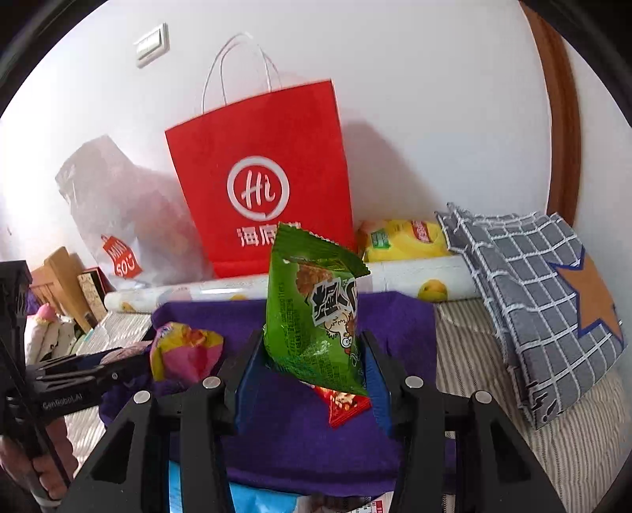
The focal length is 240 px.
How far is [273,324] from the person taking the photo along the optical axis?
0.10m

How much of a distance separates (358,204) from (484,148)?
26.9 centimetres

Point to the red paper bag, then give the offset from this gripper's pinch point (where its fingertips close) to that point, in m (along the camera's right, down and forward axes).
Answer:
(261, 182), offset (-0.063, -0.150, 0.149)

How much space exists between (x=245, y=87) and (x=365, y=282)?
1.199ft

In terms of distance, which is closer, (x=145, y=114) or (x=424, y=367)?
(x=424, y=367)

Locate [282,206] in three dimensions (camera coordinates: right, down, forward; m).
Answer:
(-0.037, -0.084, 0.293)

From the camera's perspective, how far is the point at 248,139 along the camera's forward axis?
0.25 m

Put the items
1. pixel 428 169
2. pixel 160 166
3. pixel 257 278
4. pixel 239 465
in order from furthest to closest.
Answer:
pixel 160 166 → pixel 428 169 → pixel 257 278 → pixel 239 465

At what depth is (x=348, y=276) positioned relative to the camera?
0.11m

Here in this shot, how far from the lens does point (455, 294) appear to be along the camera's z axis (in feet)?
0.88

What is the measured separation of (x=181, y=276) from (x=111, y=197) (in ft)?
0.59

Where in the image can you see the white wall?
(24, 205)

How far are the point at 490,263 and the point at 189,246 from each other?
43.4 centimetres

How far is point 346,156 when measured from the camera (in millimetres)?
363

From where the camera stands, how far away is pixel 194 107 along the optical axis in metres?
0.33

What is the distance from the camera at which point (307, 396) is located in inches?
8.25

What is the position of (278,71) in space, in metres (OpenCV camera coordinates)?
(-0.054, -0.328, 0.287)

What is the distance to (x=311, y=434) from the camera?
0.18 metres

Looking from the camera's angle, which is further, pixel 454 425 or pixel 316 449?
pixel 316 449
